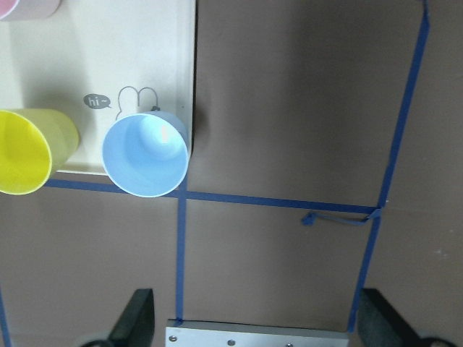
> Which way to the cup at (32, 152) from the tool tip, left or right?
left
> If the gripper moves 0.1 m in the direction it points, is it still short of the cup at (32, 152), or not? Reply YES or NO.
YES
